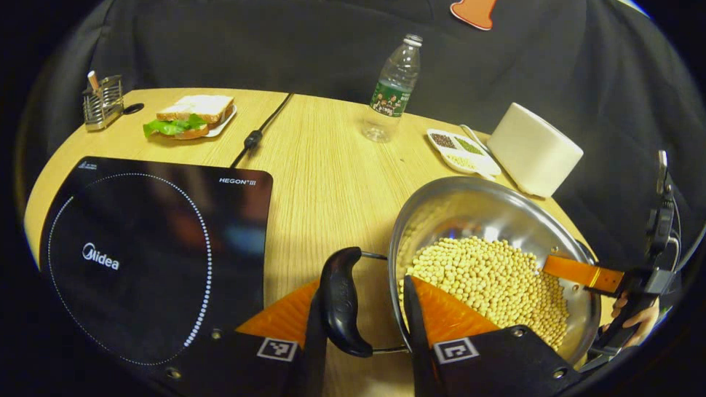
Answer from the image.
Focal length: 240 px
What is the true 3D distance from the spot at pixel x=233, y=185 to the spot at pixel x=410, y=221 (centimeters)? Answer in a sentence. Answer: The spot at pixel x=233, y=185 and the spot at pixel x=410, y=221 are 16.1 centimeters apart.
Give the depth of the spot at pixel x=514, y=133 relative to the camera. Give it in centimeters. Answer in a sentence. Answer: The range from the camera to the spot at pixel x=514, y=133 is 42.8 centimeters.
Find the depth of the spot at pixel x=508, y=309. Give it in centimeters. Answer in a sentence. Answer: The spot at pixel x=508, y=309 lies at roughly 17.5 centimeters from the camera.
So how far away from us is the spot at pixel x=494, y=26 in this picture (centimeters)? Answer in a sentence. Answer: Looking through the camera, the spot at pixel x=494, y=26 is about 40.7 centimeters away.
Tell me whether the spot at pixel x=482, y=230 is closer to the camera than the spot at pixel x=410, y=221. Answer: no
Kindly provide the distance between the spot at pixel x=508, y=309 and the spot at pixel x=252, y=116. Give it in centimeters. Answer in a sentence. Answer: The real-world distance between the spot at pixel x=508, y=309 and the spot at pixel x=252, y=116 is approximately 50.9 centimeters.
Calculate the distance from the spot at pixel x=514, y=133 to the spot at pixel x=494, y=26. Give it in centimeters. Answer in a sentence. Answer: The spot at pixel x=514, y=133 and the spot at pixel x=494, y=26 sit about 41.3 centimeters from each other.
